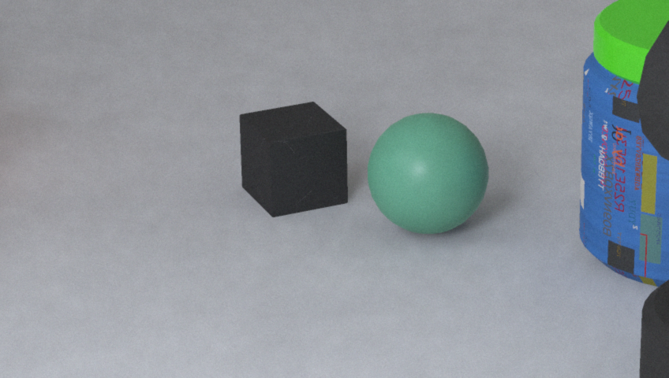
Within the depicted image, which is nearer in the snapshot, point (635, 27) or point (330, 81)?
point (635, 27)

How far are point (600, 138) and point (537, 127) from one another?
161 millimetres

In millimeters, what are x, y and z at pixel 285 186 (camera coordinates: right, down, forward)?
(-20, -1, 963)

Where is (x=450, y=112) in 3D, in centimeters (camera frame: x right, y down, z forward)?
(5.3, -3.5, 107.1)

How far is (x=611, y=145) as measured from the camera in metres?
0.886

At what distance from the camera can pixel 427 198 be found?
36.31 inches

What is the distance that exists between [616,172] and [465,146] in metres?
0.069

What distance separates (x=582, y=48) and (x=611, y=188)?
0.859ft

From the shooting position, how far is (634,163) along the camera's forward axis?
880 millimetres

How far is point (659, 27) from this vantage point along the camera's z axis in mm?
887

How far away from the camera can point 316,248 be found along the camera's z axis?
0.939 meters

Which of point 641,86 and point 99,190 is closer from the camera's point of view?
point 641,86

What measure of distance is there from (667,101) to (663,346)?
8.4cm

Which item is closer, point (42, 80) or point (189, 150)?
point (189, 150)

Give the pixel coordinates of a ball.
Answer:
(427,173)

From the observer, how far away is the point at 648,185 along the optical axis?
0.880 m

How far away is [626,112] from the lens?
2.871 feet

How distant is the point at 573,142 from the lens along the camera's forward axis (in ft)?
3.396
